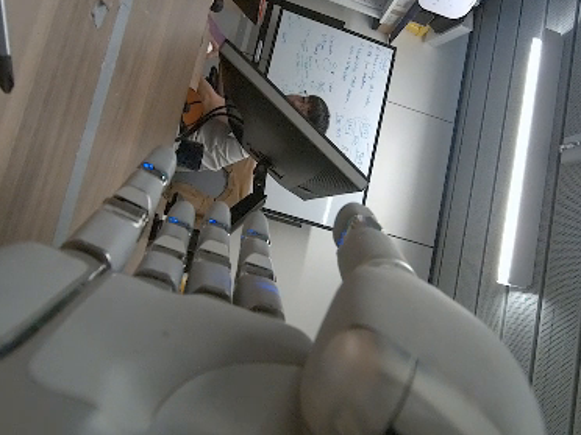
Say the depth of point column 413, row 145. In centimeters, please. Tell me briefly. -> Point column 413, row 145 appears at a camera distance of 241.0 centimeters.
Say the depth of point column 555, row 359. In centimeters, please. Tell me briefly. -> Point column 555, row 359 appears at a camera distance of 147.1 centimeters.
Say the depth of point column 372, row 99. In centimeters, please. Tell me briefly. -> Point column 372, row 99 appears at a camera distance of 218.7 centimeters.
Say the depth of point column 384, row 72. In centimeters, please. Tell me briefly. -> Point column 384, row 72 appears at a camera distance of 221.2 centimeters.
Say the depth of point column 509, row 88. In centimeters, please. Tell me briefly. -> Point column 509, row 88 appears at a camera distance of 205.4 centimeters.
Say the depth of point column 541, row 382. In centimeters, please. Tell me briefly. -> Point column 541, row 382 appears at a camera distance of 151.0 centimeters.
